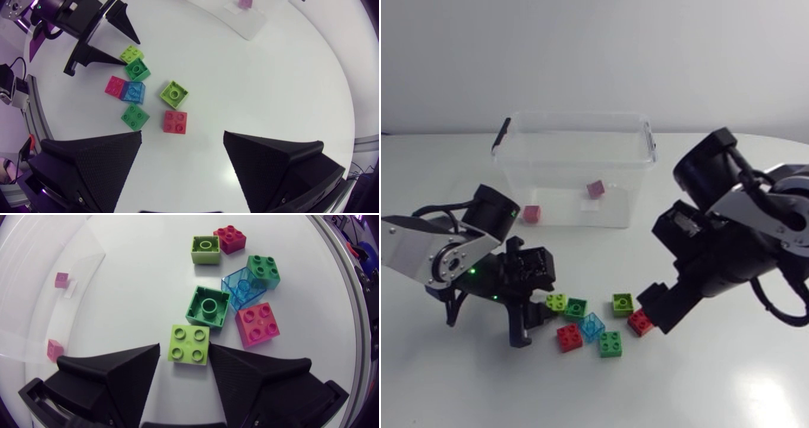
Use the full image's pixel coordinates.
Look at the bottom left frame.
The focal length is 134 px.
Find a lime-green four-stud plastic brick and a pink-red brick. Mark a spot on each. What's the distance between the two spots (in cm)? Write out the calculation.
Lime-green four-stud plastic brick: at (189, 342), depth ≈ 10.3 cm
Pink-red brick: at (259, 324), depth ≈ 9.9 cm
Offset across the image ≈ 6.0 cm
Depth offset = 10.3 − 9.9 = 0.4 cm
Straight-line distance = √(offset across the image² + depth offset²) = √(6.0² + 0.4²) = 6.0 cm
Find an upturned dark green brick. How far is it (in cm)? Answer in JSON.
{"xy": [208, 306], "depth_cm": 11.9}
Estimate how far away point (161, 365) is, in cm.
12.1
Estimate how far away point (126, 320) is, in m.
0.15
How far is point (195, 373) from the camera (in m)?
0.11
